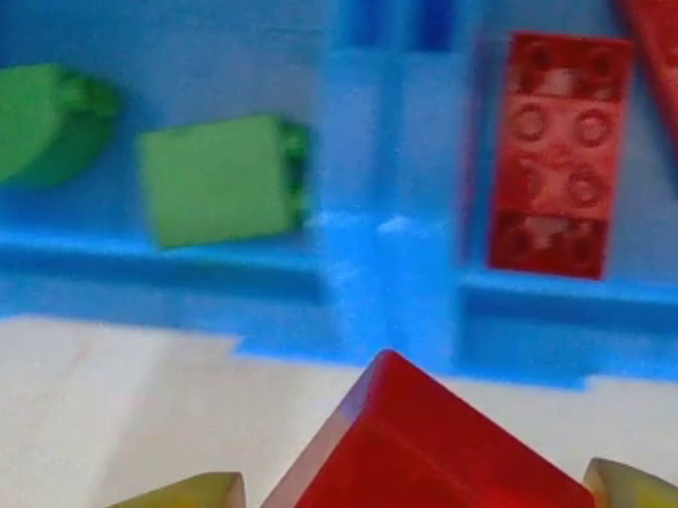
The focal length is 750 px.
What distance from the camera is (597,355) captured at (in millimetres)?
161

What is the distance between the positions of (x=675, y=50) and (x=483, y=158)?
0.058 meters

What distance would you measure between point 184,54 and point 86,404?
11.6 cm

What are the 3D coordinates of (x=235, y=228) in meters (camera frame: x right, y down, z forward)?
(-0.026, -0.007, 0.196)

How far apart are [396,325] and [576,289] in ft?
0.284

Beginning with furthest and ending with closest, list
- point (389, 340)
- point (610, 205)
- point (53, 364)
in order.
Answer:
1. point (53, 364)
2. point (610, 205)
3. point (389, 340)

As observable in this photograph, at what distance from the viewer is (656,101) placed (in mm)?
202

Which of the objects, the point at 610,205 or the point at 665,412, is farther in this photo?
the point at 665,412

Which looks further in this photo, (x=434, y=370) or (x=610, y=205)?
(x=610, y=205)

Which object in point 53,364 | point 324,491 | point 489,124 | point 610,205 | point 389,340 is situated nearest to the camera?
point 324,491

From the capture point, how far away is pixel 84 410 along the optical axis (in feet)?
0.808

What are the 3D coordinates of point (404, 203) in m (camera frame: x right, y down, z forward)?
(0.010, -0.008, 0.111)

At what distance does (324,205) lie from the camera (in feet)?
0.375

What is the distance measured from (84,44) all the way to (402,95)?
0.521 feet

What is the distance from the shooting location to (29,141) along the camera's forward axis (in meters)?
0.208

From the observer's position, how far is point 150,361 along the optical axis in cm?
24.1

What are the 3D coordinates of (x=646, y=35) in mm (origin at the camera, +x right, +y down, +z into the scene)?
(81, -58, 189)

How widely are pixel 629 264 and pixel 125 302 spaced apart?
137mm

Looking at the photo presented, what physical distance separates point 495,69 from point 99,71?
122 millimetres

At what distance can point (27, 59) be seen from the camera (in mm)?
240

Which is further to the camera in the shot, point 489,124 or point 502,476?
point 489,124

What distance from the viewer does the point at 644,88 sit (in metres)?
0.205

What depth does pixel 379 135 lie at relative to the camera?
0.112m
